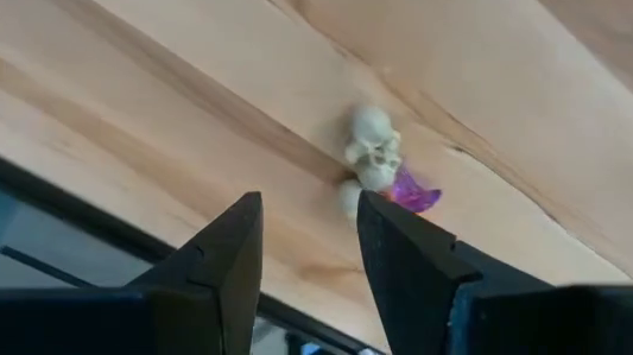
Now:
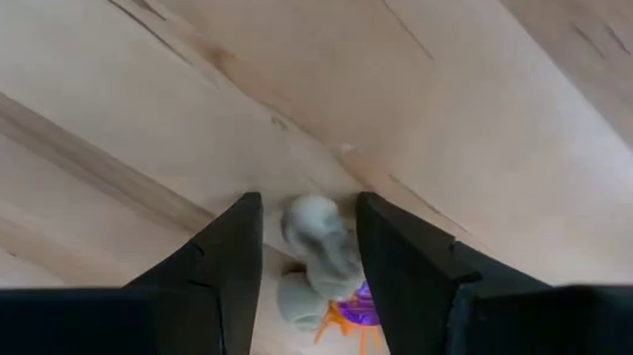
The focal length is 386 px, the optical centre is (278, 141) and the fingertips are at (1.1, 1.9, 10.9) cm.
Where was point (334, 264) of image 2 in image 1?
[379, 163]
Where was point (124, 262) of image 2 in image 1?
[230, 182]
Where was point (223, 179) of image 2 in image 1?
[298, 99]
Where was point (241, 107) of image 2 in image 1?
[313, 40]
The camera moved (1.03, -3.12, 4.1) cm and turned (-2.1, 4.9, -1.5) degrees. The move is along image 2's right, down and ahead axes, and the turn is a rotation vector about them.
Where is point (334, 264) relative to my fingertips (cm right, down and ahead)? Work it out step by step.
Match in image 1: (379, 163)
Lens distortion: small
With the camera's turn undone = (379, 163) rotated by (2.1, -4.9, 1.5) degrees = (344, 151)
Shift in y = 151 - 264 = -113 px
Pixels from centre = 151 - 141 = 10 px
Depth = (focal length · move down - pixels from centre · move ahead) / shift = (386 · (-3.12) - 10 · 4.1) / (-113) = (-1204.32 - 41) / (-113) = -1245.32 / (-113) = 11.0 cm
Right of the camera = (x - centre x) · depth / focal length = (334 - 278) · 11.0 / 386 = 1.6 cm
Down from the camera = (y - centre y) · depth / focal length = (264 - 141) · 11.0 / 386 = 3.5 cm
From the fingertips = (right, down, depth) - fingertips = (1.6, 3.5, 11.0) - (1.1, 1.9, 10.9) = (0.5, 1.6, 0.1) cm
If I closed now, would that point be between the fingertips? maybe
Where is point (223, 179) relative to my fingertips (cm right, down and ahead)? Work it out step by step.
Match in image 1: (298, 99)
Lens distortion: small
With the camera's turn undone = (298, 99) rotated by (2.1, -4.9, 1.5) degrees = (266, 85)
Shift in y = 85 - 179 = -94 px
Pixels from centre = 85 - 141 = -56 px
Depth = (focal length · move down - pixels from centre · move ahead) / shift = (386 · (-3.12) - (-56) · 4.1) / (-94) = (-1204.32 - (-229.6)) / (-94) = -974.72 / (-94) = 10.4 cm
Right of the camera = (x - centre x) · depth / focal length = (223 - 278) · 10.4 / 386 = -1.5 cm
Down from the camera = (y - centre y) · depth / focal length = (179 - 141) · 10.4 / 386 = 1.0 cm
From the fingertips = (right, down, depth) - fingertips = (-1.5, 1.0, 10.4) - (1.1, 1.9, 10.9) = (-2.6, -0.9, -0.5) cm
If I closed now, would that point be between the fingertips? maybe
